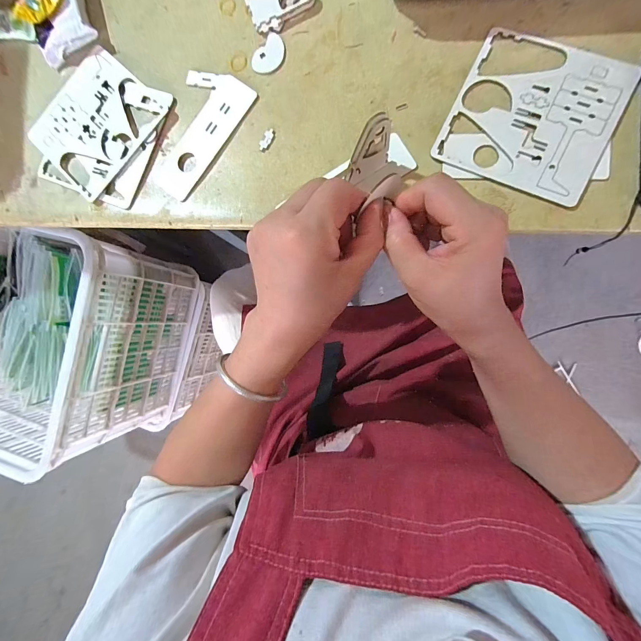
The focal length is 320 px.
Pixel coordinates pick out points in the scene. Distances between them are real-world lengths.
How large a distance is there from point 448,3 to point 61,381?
27.97 inches

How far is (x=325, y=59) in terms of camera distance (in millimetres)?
346

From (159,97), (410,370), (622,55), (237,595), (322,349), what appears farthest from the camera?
(322,349)

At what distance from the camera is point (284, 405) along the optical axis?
498 millimetres

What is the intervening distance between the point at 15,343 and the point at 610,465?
0.96 meters

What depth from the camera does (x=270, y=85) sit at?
1.157 feet

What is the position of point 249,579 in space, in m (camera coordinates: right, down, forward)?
(-0.042, 0.153, 0.187)

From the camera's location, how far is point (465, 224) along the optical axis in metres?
0.20

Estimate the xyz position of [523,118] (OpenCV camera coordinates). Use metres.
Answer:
(0.196, -0.195, 0.305)

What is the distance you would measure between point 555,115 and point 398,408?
0.36 metres

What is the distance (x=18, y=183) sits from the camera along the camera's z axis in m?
0.40

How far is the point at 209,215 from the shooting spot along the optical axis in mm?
357

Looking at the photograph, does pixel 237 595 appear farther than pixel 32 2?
No

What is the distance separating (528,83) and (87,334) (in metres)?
0.69

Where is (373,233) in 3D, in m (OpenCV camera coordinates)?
(0.038, -0.063, 0.228)

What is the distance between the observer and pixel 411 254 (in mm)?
226

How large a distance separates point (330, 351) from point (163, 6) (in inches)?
20.29

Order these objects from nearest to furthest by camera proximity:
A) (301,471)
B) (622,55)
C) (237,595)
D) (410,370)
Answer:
1. (237,595)
2. (301,471)
3. (622,55)
4. (410,370)

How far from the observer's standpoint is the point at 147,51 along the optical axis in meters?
0.38

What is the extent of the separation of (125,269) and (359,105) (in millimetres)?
493

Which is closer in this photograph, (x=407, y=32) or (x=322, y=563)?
(x=322, y=563)

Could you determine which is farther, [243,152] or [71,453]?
[71,453]

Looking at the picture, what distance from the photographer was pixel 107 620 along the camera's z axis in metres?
0.19
